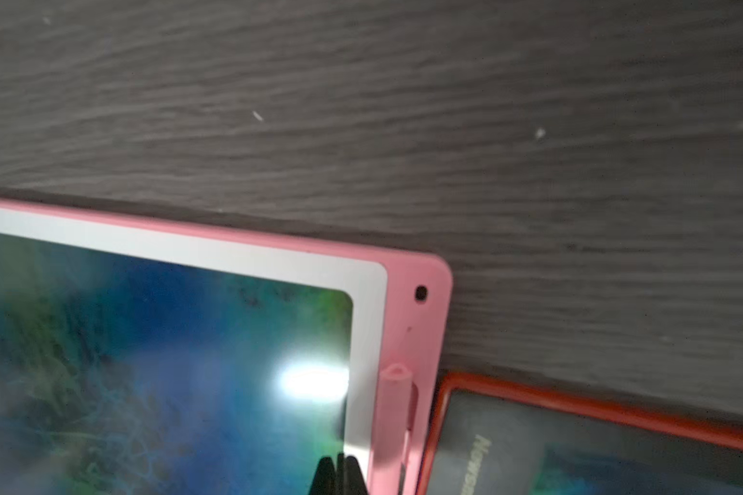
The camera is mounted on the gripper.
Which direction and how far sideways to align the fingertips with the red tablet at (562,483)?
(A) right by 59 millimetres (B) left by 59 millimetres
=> (A) right by 59 millimetres
